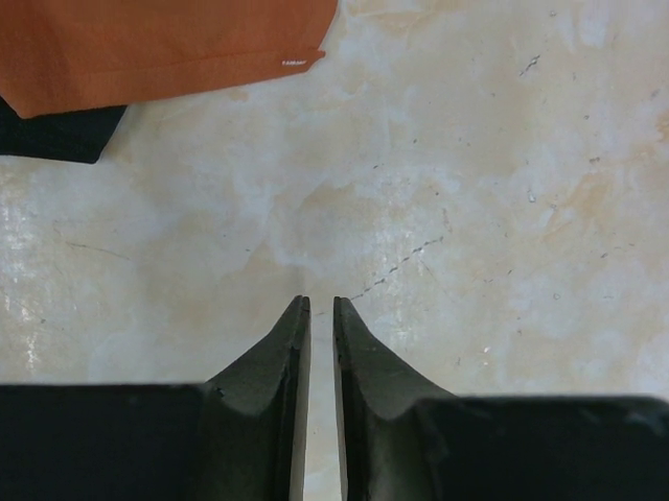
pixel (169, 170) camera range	15.3 centimeters
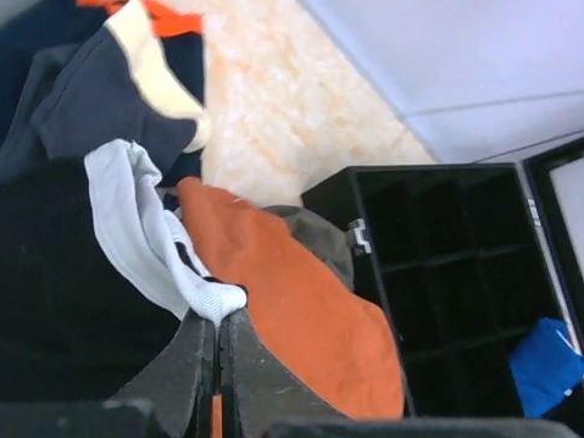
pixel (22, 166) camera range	35.5 centimeters
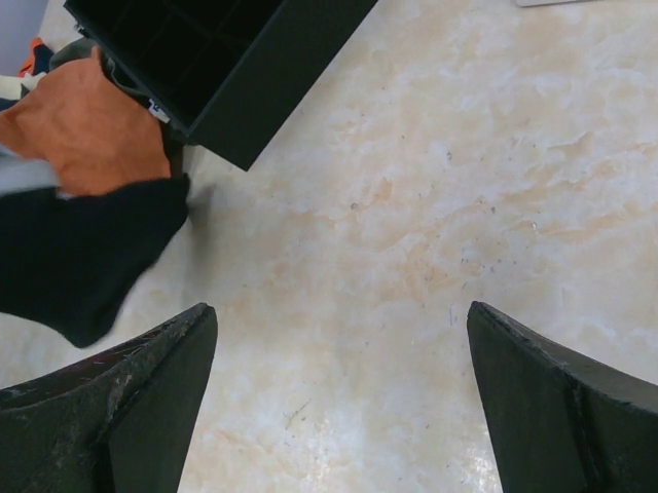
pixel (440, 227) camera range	32.3 centimeters
